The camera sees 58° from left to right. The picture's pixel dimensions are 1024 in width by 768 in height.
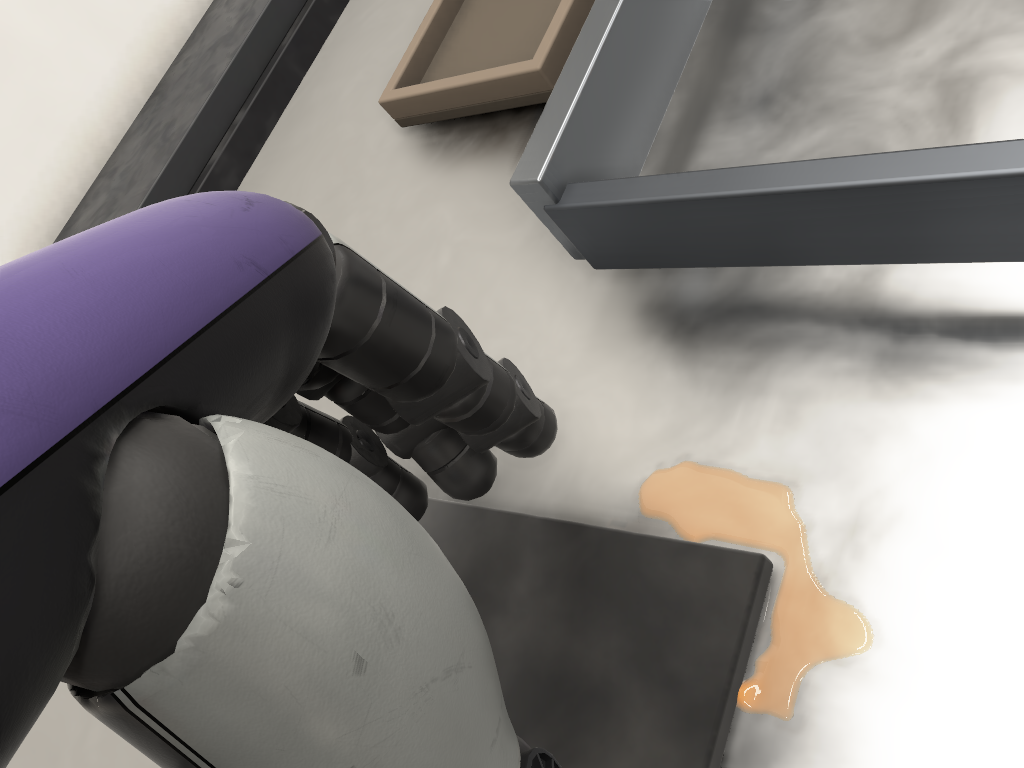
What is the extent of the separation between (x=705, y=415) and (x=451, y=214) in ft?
0.783

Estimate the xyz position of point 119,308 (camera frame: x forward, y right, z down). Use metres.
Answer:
(0.134, -0.057, -0.011)

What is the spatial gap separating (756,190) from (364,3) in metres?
0.571

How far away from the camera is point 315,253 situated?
19.5cm

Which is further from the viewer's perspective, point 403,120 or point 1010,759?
point 403,120

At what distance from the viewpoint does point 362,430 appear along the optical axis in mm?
348

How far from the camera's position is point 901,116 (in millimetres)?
391

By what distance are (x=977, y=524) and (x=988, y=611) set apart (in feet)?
0.092

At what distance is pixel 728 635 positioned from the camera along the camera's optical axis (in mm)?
308

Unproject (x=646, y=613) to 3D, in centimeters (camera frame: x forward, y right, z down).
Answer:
(32.9, 4.8, 8.1)

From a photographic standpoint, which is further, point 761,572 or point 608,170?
point 608,170

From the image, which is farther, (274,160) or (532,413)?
(274,160)

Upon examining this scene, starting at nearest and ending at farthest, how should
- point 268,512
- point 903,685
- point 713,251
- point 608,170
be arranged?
point 268,512 → point 903,685 → point 713,251 → point 608,170

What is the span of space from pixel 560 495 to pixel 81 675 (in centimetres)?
28.2

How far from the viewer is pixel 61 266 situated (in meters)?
0.137

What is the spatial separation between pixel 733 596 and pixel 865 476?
62 mm

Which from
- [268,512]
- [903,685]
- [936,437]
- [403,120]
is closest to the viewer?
[268,512]

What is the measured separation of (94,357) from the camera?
12.4cm

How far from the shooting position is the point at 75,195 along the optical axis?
84.9cm

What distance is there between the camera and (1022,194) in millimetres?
274

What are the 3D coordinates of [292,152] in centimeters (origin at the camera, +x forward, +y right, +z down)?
(71.8, -17.0, -17.9)

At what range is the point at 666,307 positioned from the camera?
1.353 feet

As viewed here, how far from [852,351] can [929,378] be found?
0.102 ft
